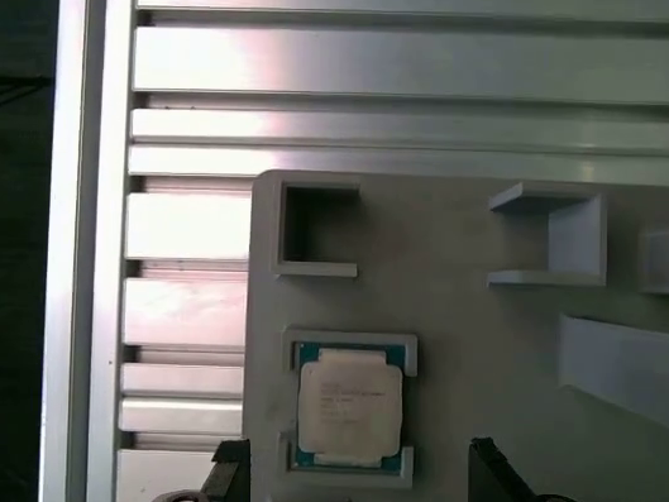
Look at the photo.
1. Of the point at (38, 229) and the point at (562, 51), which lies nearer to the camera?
the point at (562, 51)
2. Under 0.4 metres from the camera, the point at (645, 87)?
yes
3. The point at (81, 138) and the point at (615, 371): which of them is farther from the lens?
the point at (81, 138)
